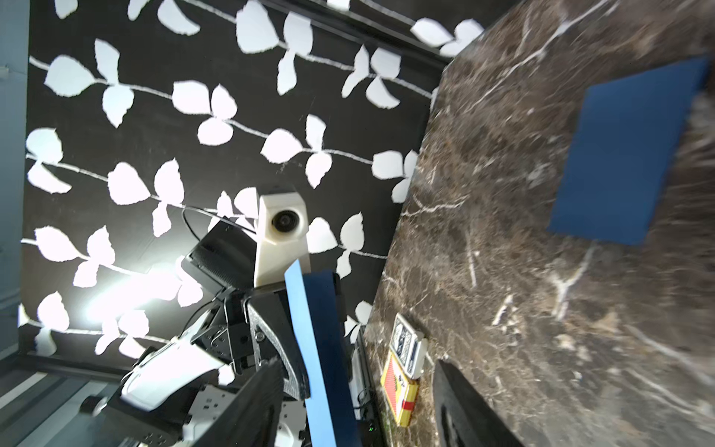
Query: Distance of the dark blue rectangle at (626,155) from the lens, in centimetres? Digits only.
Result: 19
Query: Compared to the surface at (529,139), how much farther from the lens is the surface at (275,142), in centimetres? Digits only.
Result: 36
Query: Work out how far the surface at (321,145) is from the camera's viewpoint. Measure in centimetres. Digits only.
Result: 67
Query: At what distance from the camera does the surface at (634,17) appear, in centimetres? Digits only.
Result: 22
